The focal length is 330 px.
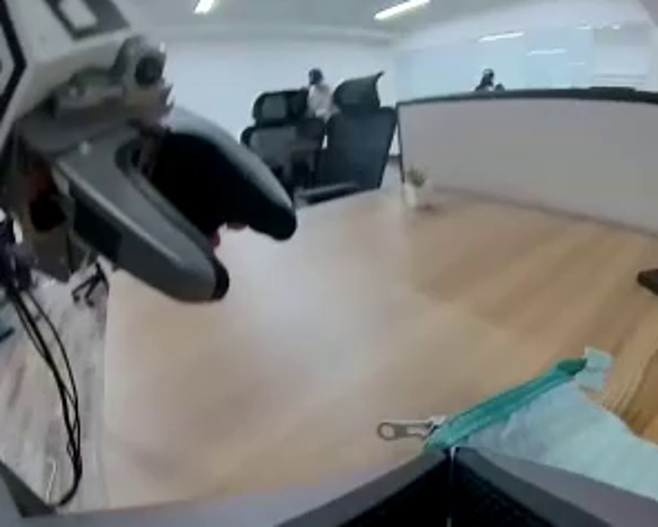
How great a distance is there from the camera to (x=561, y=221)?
1.779ft

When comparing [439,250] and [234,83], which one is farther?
[234,83]

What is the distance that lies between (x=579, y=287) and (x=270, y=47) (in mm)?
6646

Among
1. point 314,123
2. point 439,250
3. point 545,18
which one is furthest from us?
point 545,18

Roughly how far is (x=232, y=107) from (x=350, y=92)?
15.975 feet

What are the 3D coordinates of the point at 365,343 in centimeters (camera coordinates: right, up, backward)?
(3.3, -7.8, -32.7)

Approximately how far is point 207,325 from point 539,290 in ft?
1.34

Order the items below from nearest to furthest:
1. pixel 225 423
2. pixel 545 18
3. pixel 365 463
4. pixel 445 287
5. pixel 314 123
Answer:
1. pixel 365 463
2. pixel 225 423
3. pixel 445 287
4. pixel 314 123
5. pixel 545 18

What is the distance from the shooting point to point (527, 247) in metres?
0.46

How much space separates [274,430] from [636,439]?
0.866 ft

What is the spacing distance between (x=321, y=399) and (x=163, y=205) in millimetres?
186

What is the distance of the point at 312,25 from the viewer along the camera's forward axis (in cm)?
566.0

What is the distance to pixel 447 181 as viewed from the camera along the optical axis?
880 millimetres

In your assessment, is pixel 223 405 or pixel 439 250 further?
pixel 439 250

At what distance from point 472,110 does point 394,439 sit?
790 mm

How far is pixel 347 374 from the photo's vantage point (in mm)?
292

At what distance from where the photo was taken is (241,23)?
527.7 centimetres

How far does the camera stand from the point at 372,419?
23.9 cm

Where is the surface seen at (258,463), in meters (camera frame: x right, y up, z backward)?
(-0.057, -0.138, -0.227)

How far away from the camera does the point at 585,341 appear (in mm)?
242

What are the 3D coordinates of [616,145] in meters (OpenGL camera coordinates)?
(0.513, 0.244, -0.459)

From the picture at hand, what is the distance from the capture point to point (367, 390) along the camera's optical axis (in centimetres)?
26.8
